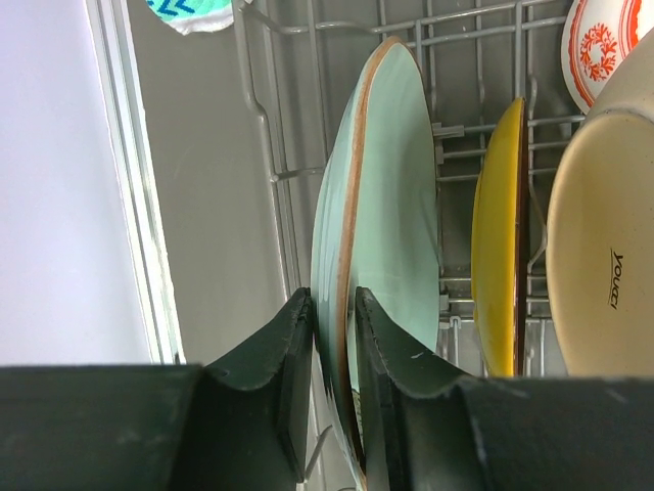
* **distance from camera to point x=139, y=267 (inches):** 15
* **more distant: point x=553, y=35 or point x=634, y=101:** point x=553, y=35
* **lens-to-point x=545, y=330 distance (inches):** 11
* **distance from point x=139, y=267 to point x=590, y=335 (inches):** 14
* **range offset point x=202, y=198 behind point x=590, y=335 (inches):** 5
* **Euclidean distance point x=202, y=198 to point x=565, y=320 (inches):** 10
